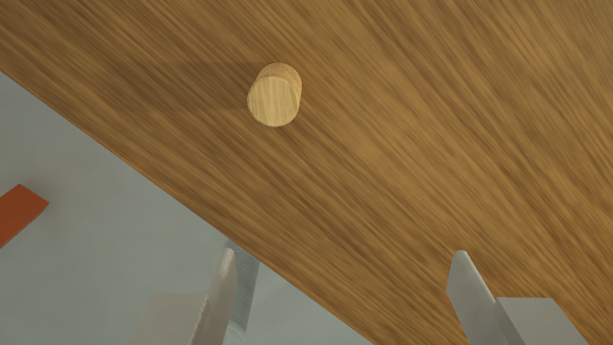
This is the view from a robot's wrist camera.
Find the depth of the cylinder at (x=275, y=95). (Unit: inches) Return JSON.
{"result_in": 10.5}
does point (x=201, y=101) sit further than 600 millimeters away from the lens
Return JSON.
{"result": false}
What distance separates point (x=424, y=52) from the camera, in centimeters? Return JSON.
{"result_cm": 29.4}
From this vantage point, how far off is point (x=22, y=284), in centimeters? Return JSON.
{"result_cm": 132.9}
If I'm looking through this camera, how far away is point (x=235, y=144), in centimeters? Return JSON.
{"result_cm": 34.0}
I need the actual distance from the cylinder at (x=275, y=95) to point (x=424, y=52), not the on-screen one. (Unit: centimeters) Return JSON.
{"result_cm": 13.0}
